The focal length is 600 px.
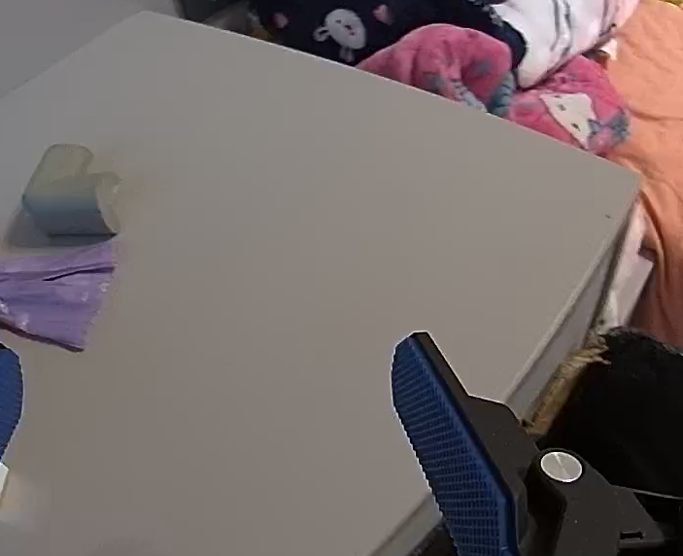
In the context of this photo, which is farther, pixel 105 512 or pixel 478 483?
pixel 105 512

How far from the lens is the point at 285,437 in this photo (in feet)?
0.774

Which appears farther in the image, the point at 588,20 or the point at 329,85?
the point at 588,20

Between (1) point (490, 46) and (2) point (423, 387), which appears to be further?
(1) point (490, 46)

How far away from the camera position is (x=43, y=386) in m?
0.262

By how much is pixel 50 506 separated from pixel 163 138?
25.5 centimetres

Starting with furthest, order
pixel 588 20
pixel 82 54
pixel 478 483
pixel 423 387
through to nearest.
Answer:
pixel 588 20 → pixel 82 54 → pixel 423 387 → pixel 478 483

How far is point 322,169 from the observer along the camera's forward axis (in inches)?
13.25

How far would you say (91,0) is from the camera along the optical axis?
1.608 feet

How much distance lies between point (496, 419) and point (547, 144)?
0.262 m

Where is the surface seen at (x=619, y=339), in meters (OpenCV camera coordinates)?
(0.175, 0.043, 0.342)

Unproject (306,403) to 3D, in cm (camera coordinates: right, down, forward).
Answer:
(-1.3, 5.3, 24.5)

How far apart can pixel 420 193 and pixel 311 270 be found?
0.241 feet

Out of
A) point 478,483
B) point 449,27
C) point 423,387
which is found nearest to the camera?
point 478,483

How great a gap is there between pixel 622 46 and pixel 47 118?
84.5 centimetres

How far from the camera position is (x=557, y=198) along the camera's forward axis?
0.295 metres

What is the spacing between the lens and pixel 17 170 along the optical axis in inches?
15.18

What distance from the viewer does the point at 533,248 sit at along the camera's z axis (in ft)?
0.917

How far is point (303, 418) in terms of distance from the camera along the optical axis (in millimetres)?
241

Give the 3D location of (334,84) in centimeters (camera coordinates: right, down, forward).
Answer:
(-0.2, -13.1, 39.2)

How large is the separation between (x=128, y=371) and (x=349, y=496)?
0.120 meters

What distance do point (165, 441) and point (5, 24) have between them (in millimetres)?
421

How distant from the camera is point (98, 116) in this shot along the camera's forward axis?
0.416 metres
